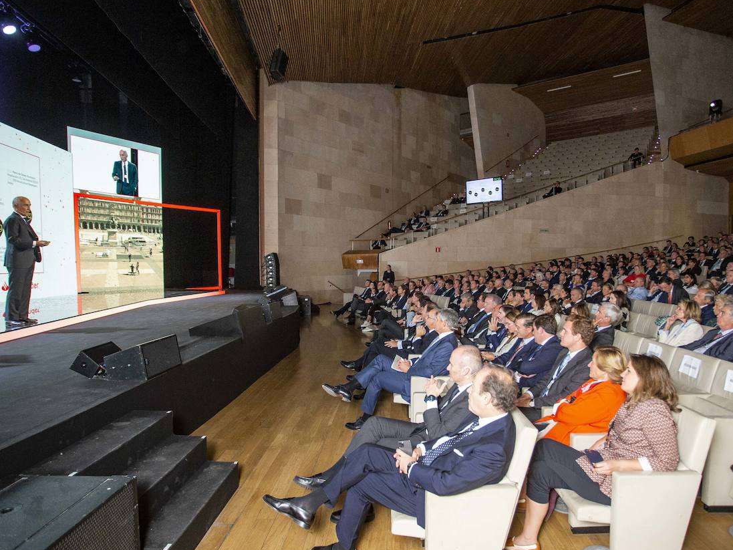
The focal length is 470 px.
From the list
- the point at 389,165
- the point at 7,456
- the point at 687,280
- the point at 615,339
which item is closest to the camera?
the point at 7,456

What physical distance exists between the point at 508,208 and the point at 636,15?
5668mm

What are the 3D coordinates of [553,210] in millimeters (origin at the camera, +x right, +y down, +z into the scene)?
(5410, -1847, 13178)

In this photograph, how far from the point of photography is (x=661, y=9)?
37.8ft

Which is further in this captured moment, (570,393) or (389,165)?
(389,165)

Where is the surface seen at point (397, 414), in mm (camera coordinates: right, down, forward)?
(278, 1236, 4085)

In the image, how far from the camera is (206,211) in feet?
36.4

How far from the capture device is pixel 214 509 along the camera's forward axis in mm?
2482

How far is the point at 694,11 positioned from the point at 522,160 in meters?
6.71

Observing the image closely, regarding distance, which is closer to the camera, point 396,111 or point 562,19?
point 562,19

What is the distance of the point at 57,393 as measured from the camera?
2694 mm

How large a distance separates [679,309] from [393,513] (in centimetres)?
322

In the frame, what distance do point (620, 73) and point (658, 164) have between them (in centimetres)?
385

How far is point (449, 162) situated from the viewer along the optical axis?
1772 centimetres

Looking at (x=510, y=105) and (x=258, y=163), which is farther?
(x=510, y=105)

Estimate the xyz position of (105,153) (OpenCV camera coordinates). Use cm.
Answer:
(-378, -177, 710)

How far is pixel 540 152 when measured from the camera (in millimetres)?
18063

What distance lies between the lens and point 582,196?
13166mm

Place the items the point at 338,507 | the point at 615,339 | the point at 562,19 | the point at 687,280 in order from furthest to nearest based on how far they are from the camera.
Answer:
the point at 562,19 > the point at 687,280 > the point at 615,339 > the point at 338,507

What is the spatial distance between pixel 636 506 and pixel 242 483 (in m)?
2.17

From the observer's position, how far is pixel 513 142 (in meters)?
16.7

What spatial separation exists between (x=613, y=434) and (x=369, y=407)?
216 centimetres

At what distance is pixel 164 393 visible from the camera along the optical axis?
3.20 metres
